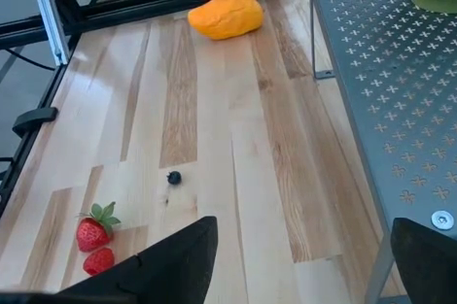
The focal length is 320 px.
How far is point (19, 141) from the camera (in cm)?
43.9
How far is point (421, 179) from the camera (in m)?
0.159
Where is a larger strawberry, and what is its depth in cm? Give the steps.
Position in the image: (94, 229)
Edges: (84, 251), (108, 205)
Span in pixels = √((108 − 84)² + (251 − 205)²) = 52 px
Actual span ≈ 4.9 cm
Distance from the camera = focal length × actual span / span in pixels = 320 × 4.9 / 52 = 30.2 cm
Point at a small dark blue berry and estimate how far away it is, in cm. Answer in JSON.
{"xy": [174, 178], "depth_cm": 35.5}
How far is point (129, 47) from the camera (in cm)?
56.0
